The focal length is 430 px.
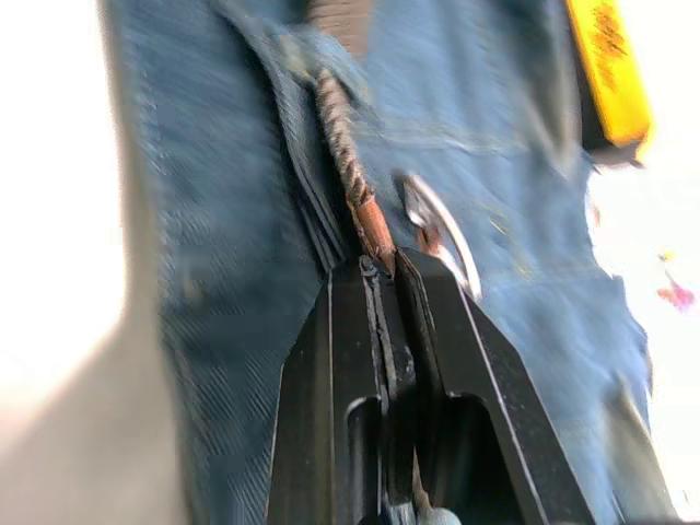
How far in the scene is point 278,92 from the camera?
0.116 metres

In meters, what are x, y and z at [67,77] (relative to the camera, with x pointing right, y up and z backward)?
(-0.063, 0.039, -0.096)

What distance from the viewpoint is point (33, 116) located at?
0.294ft

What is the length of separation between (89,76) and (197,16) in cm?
3.1

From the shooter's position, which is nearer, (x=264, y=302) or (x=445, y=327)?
(x=445, y=327)

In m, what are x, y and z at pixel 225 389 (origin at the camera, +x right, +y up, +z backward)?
(-0.028, -0.030, -0.095)

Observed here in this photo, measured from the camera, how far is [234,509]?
9.1 cm

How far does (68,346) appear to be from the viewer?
0.084 meters

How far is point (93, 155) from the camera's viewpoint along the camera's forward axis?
95 millimetres

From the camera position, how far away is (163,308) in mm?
94

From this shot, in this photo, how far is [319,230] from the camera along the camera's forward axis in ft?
0.366

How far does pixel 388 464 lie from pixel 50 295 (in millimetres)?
72

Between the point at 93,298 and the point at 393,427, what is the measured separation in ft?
0.222

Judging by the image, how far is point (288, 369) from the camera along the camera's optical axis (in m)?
0.063

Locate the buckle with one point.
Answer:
[443, 234]

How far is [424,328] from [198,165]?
0.069 m

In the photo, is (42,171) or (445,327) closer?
(445,327)
